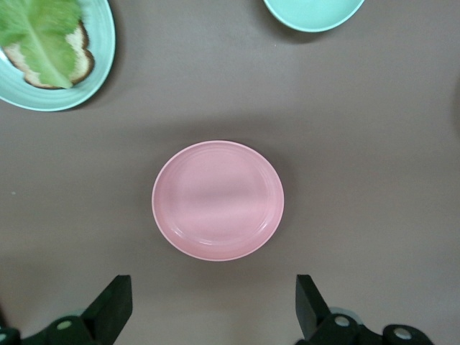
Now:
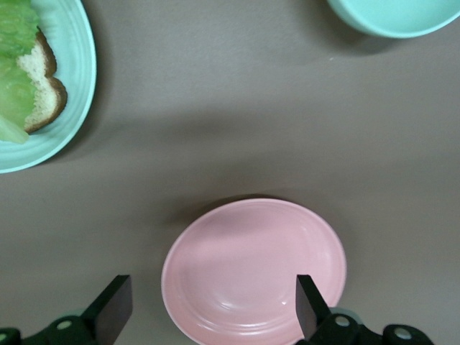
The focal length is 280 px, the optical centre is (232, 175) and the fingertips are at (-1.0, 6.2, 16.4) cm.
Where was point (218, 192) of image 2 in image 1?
[195, 135]
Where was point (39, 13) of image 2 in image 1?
[80, 7]
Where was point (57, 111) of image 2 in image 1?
[87, 72]
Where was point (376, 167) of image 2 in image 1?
[309, 126]
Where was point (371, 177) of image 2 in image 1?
[306, 134]
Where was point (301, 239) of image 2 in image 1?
[255, 178]
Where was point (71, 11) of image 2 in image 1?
[100, 6]
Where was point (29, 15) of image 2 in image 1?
[74, 8]
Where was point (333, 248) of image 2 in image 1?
[277, 188]
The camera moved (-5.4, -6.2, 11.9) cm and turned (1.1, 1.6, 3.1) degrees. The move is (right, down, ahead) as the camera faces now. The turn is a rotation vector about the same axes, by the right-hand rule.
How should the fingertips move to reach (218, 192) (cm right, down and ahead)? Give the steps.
Match in image 1: (195, 135)
Lens distortion: small
With the camera's turn undone = (195, 135) rotated by (-1.1, -1.6, -3.1) degrees = (185, 143)
Disparity in y = 143 − 192 = -49 px
Pixels from centre = 143 − 175 = -32 px
Depth = (focal length × move down − pixels from centre × move ahead) ÷ disparity = (280 × (-6.2) − (-32) × 11.9) ÷ (-49) = (-1736 − (-380.8)) ÷ (-49) = -1355.2 ÷ (-49) = 27.7 cm
Right of the camera = (x − centre x) × depth ÷ focal length = (218 − 232) × 27.7 ÷ 280 = -1.4 cm
Down from the camera = (y − centre y) × depth ÷ focal length = (192 − 175) × 27.7 ÷ 280 = 1.7 cm
From the fingertips = (right, down, depth) − fingertips = (-1.4, 1.7, 27.7) − (-1.0, 6.2, 16.4) = (-0.4, -4.5, 11.3) cm
Between the fingers? no
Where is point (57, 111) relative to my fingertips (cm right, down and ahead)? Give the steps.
Match in image 1: (87, 72)
Lens distortion: small, but the point shifts too little to triangulate reliably
Estimated depth ≈ 23.7 cm
Right of the camera ≈ -15.0 cm
Down from the camera ≈ -5.5 cm
From the fingertips = (right, down, depth) − fingertips = (-15.0, -5.5, 23.7) − (-1.0, 6.2, 16.4) = (-14.0, -11.7, 7.3) cm
Between the fingers? no
